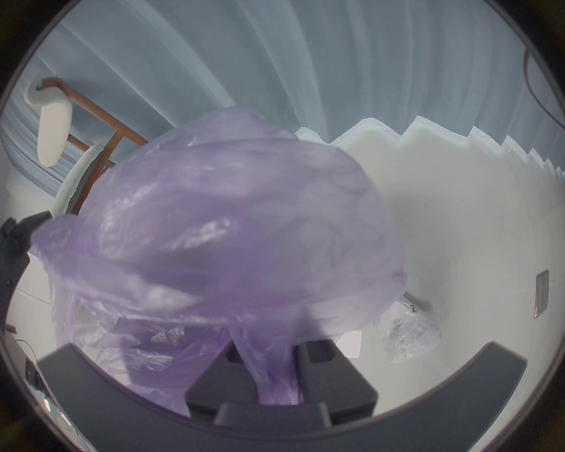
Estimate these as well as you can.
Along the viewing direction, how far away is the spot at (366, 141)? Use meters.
I'd estimate 0.347 meters.
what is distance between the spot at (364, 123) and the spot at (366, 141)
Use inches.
My estimate is 2.2 inches.
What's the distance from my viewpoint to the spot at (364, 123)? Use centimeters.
About 34.0 centimeters.
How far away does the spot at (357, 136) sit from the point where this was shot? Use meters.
Looks like 0.362 meters.
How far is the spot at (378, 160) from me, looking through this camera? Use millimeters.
I'd say 318 millimeters.
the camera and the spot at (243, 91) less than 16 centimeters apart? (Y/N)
N
